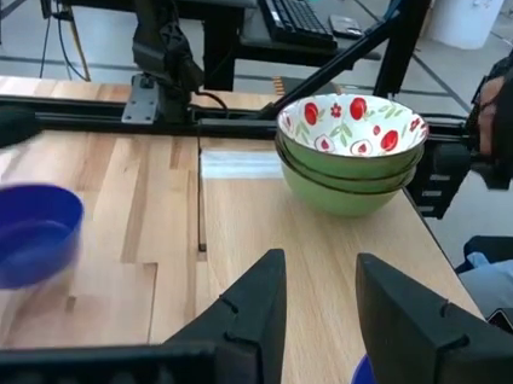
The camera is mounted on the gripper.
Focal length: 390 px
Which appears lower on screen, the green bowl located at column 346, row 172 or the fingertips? In the image, the fingertips appear lower than the green bowl located at column 346, row 172.
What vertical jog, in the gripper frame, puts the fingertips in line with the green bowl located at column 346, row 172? Move the gripper 2.0cm down.
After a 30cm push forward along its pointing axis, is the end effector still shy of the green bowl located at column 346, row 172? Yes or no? No
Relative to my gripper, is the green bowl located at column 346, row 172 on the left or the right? Right, that's it.
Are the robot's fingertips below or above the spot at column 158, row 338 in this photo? In the photo, the robot's fingertips are above the spot at column 158, row 338.
